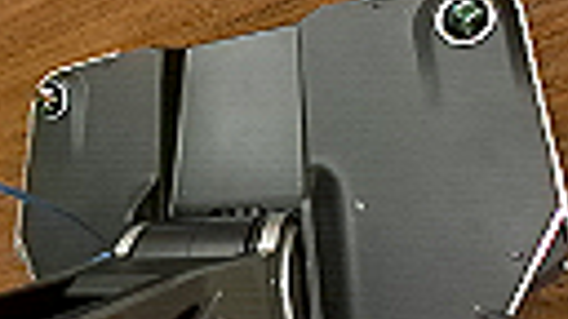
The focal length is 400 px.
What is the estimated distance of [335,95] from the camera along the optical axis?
0.44 metres

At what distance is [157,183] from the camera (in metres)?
0.50

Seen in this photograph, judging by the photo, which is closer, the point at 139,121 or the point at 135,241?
the point at 135,241

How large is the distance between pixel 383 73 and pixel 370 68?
0.01 m

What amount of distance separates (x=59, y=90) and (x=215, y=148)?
0.25 m

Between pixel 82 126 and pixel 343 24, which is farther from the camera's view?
pixel 82 126

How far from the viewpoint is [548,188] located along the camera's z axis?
0.37 m

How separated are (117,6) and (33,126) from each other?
0.38 m

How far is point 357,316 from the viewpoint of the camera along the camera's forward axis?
397 millimetres

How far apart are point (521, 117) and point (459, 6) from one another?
12.7cm

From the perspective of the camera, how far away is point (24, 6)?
0.91m

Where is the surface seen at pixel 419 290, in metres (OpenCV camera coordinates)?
(0.130, 0.125, 0.390)

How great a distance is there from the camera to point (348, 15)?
450 mm

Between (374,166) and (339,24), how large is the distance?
16.9 cm

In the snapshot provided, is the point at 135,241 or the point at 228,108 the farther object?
the point at 228,108

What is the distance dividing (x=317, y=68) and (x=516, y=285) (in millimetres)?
291

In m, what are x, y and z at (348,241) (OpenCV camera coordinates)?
(0.065, 0.083, 0.408)

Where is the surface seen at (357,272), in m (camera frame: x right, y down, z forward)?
(0.072, 0.112, 0.402)

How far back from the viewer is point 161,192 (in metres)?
0.50

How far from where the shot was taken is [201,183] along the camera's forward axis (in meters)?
0.50

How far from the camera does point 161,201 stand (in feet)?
1.64
